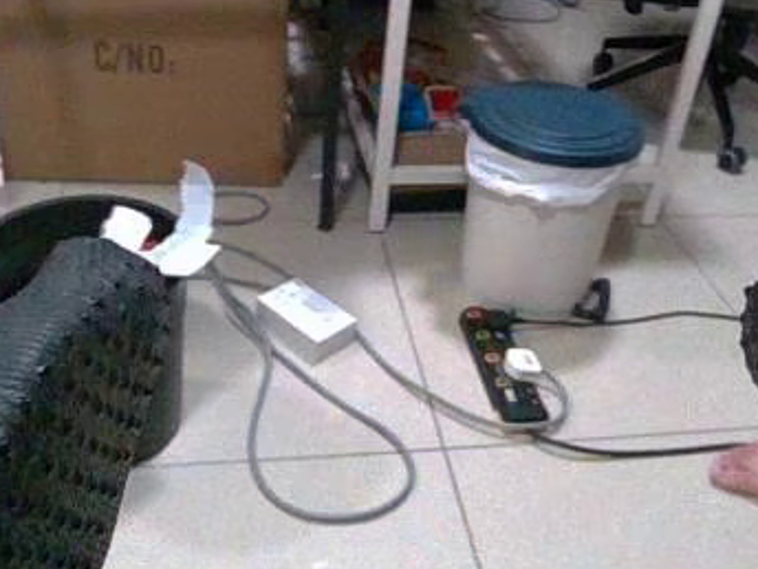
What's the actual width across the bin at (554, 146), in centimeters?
about 21.6 centimeters
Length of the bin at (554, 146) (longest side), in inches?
about 13.8 inches
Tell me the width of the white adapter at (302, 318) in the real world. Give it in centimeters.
about 8.9 centimeters
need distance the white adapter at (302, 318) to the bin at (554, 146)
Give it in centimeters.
about 42.9 centimeters
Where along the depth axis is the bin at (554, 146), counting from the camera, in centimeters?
about 121.9 centimeters
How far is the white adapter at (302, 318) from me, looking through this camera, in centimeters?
about 128.2 centimeters
